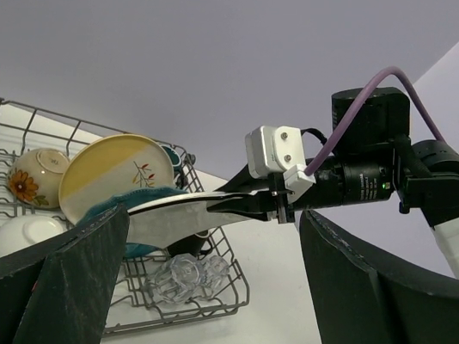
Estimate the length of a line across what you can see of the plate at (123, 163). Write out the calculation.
Real size ~ 19.5 cm
Edge pixels: (58, 192), (165, 151)
Apparent size = sqrt((165 - 58)**2 + (192 - 151)**2) = 115 px
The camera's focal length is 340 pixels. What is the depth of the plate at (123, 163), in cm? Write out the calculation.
Depth = focal length * real size / apparent size = 340 * 19.5 / 115 = 57.7 cm
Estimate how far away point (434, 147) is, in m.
0.35
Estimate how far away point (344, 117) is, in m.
0.32
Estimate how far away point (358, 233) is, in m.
1.02
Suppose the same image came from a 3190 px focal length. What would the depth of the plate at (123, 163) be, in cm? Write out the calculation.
Depth = focal length * real size / apparent size = 3190 * 19.5 / 115 = 540.9 cm
